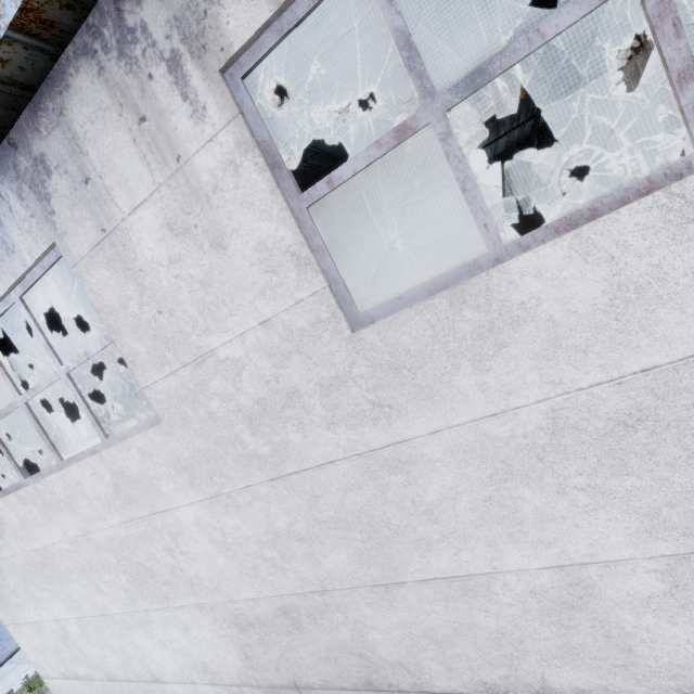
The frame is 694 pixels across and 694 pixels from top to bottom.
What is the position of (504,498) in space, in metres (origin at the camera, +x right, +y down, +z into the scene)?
(1.21, 1.16, 2.65)

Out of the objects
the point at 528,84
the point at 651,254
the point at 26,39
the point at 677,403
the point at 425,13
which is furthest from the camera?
the point at 528,84

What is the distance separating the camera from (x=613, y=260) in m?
2.02

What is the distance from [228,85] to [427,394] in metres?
2.69

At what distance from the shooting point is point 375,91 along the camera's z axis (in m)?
6.58

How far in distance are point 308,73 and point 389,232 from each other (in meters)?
13.5

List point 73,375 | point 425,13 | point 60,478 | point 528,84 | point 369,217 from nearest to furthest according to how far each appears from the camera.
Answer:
point 73,375
point 60,478
point 425,13
point 528,84
point 369,217

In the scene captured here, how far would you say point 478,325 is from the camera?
2.37m

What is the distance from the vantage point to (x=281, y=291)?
9.12ft

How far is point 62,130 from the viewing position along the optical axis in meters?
3.04

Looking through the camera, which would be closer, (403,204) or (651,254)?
(651,254)

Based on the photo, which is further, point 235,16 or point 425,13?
point 425,13

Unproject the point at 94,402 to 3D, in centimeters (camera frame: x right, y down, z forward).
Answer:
(-691, 153, 952)

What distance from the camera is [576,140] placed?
14.5m

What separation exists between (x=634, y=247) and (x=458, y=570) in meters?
2.77

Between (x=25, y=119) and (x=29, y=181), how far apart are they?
52cm

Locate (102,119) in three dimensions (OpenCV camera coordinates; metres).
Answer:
(-2.03, -1.88, 2.88)

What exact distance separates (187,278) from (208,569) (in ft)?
11.3

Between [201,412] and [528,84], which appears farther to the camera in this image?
[528,84]

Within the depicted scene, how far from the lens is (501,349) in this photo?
2.36 metres

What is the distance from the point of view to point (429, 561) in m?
3.05

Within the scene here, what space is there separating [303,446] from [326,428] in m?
0.33

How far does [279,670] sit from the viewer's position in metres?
4.24
